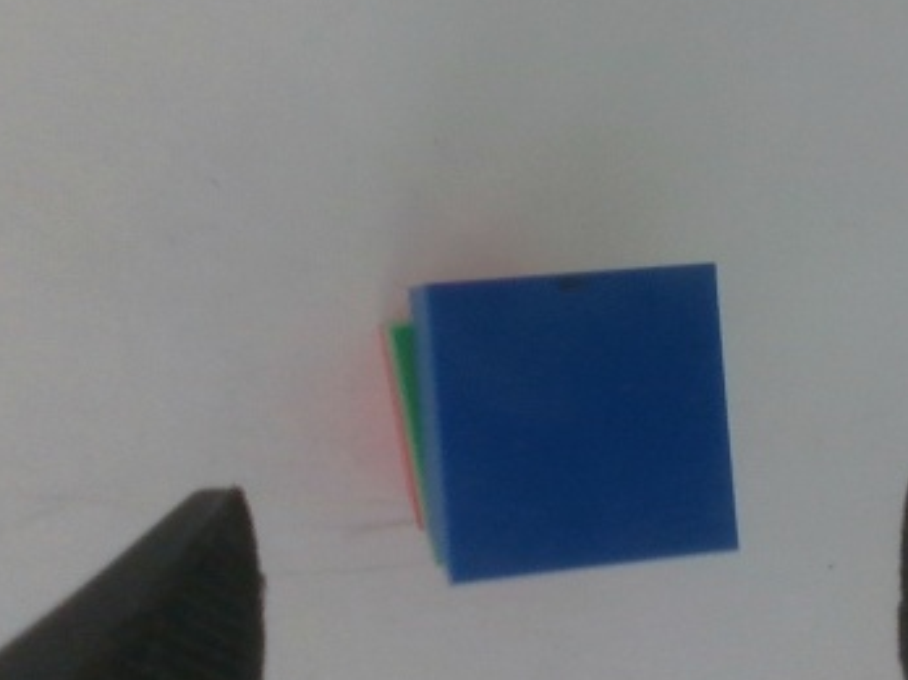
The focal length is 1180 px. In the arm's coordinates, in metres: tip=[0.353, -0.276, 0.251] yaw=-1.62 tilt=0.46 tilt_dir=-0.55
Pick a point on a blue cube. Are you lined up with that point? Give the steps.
Blue cube: pixel (574, 414)
Going straight down, the gripper lands at: (476, 471)
Gap right in the picture ~ 0.018 m
Gap up in the picture ~ 0.009 m
Picture right, in the arm's axes = (cos(yaw), sin(yaw)) = (cos(-1.62), sin(-1.62)) = (-0.049, -0.999)
Picture up, in the arm's axes = (-sin(yaw), cos(yaw)) = (0.999, -0.049)
Move = gap right * picture right + gap up * picture up = 0.018 * (-0.049, -0.999) + 0.009 * (0.999, -0.049) = (0.008, -0.018) m
Target = tip + move = (0.353, -0.276) + (0.008, -0.018) = (0.361, -0.294) m
Distance to move = sqrt(0.008**2 + (-0.018)**2) = 0.01970 m
Lined up (within 0.02 m)? 0.01970 < 0.02, so yes
